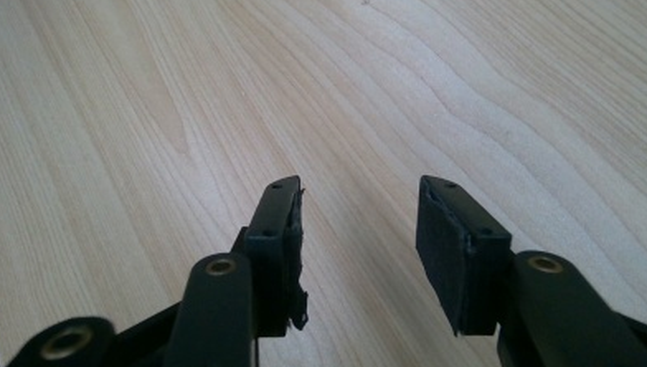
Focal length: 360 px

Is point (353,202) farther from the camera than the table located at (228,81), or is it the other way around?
The table located at (228,81)

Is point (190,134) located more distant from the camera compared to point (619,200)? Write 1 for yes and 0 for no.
1

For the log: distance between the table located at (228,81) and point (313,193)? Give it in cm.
7.2 cm

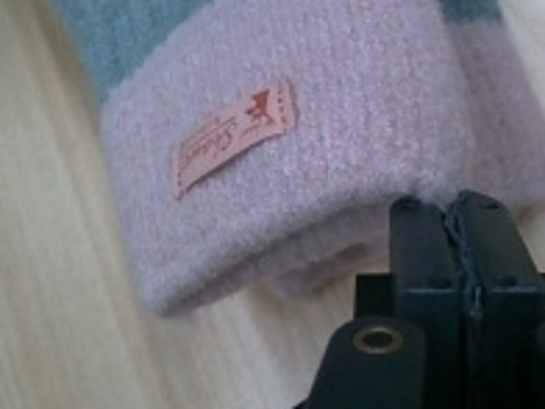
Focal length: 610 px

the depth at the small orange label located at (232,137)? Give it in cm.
13.7 cm

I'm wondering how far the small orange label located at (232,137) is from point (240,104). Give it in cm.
0.8 cm

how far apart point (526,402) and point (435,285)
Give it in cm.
1.8 cm

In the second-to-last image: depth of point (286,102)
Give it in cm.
16.7 cm

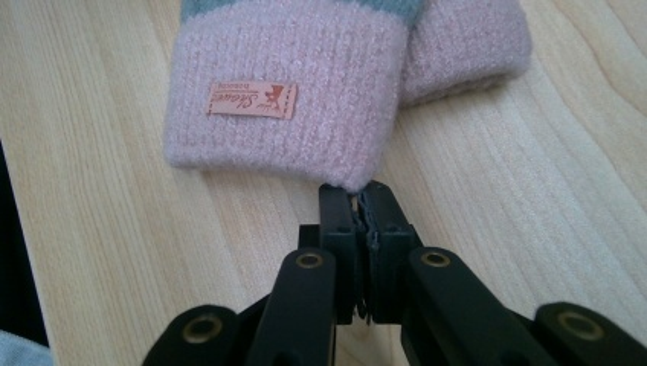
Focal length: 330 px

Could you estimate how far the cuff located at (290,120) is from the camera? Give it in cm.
10.7 cm

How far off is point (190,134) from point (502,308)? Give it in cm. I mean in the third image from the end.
14.9 cm

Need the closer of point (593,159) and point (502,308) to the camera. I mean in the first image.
Point (502,308)

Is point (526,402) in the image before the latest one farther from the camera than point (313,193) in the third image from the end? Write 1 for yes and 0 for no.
0

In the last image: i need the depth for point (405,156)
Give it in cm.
11.7 cm

